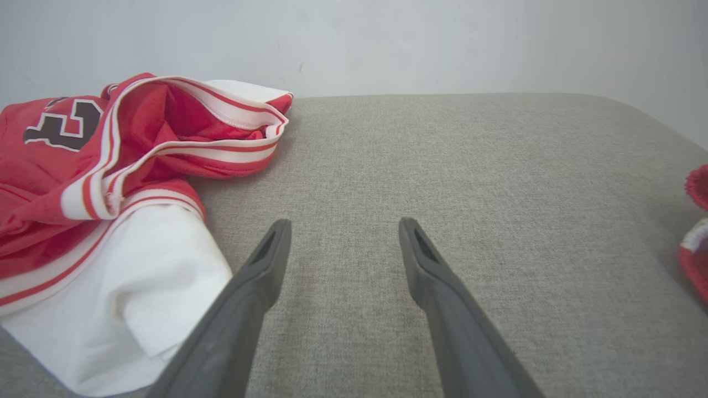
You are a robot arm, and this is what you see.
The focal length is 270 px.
Distance of point (574, 83) relative to the garment located at (111, 182)? Round it. 0.66 meters
Point (488, 250) is how far from point (354, 38)? Round it. 0.45 meters
Compare the depth of point (574, 83) and the garment located at (111, 182). Which is farther? Point (574, 83)
Report the depth value at point (488, 250). Round it. 0.15 meters
camera distance: point (124, 183) less than point (354, 38)? Yes or no? Yes
From this vantage point, how far off is point (614, 278)? Round it. 0.14 meters
Along the viewing direction, how far away is point (488, 17)? Round it. 0.42 meters
